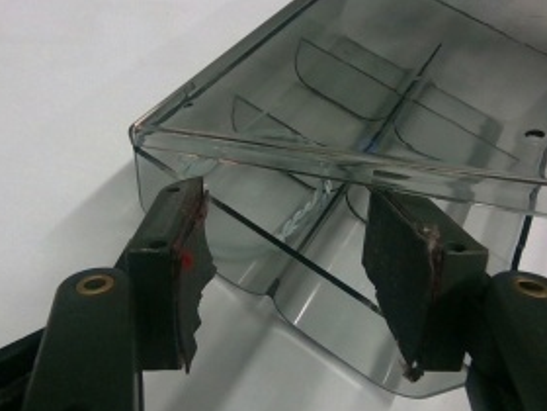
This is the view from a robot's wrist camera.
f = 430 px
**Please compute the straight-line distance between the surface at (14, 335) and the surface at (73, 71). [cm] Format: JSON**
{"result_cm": 13.2}

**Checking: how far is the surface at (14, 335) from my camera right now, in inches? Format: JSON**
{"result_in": 5.3}

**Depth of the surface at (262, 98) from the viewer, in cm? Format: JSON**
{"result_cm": 21.6}

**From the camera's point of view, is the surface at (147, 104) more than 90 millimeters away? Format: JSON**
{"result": true}

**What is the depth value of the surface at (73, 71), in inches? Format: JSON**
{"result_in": 8.1}

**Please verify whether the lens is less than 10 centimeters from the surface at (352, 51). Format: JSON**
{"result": false}

